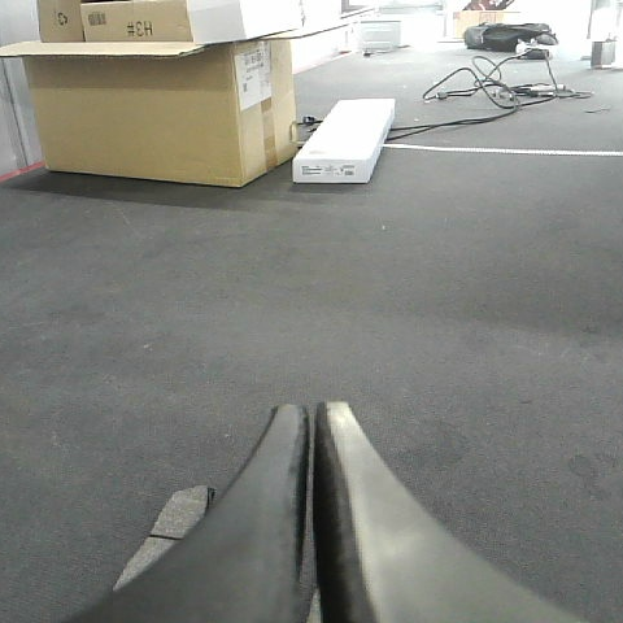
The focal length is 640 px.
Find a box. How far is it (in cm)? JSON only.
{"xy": [194, 113], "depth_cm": 112.2}
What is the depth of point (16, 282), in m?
0.83
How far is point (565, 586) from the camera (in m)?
0.38
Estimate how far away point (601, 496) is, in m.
0.45
